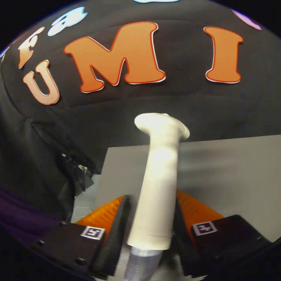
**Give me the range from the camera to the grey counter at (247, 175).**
0.151 m

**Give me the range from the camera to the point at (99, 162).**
1.118 m

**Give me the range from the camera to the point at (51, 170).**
0.935 m

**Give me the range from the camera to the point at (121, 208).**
0.103 m

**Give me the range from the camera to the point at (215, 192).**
0.151 m

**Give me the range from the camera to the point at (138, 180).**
0.196 m

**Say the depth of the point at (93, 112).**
0.633 m

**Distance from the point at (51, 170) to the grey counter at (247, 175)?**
1.295 m

